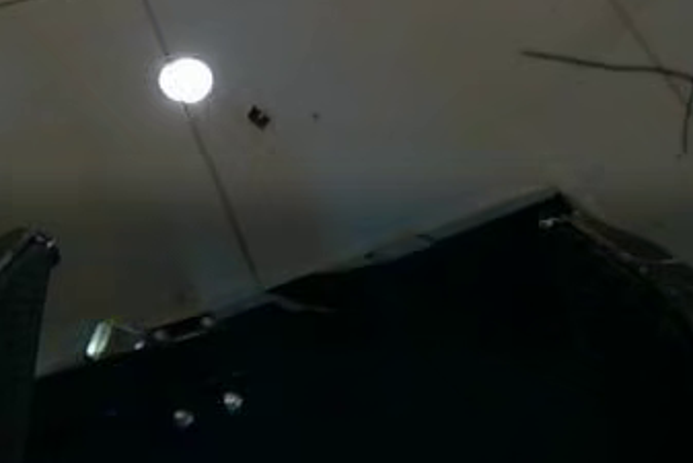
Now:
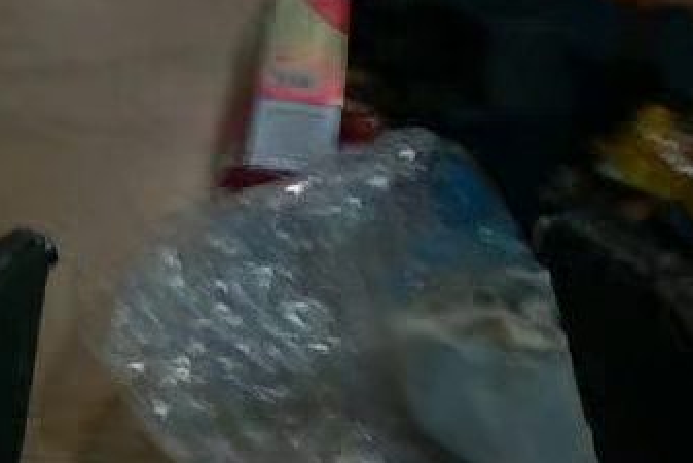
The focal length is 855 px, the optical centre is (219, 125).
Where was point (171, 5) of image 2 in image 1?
out of view
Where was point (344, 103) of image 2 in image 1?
out of view
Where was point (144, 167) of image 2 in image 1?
out of view
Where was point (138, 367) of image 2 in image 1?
out of view
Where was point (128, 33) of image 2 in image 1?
out of view
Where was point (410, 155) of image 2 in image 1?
out of view
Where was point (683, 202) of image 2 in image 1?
out of view
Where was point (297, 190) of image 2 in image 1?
out of view
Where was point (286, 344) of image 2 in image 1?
out of view
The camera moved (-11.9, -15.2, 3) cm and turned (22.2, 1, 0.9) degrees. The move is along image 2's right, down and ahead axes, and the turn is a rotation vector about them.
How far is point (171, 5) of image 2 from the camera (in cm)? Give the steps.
Match in image 1: out of view, so can't triangulate
Depth by eye ≈ 40.6 cm
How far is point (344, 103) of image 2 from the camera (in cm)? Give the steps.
Match in image 1: out of view, so can't triangulate
Depth by eye ≈ 30.4 cm
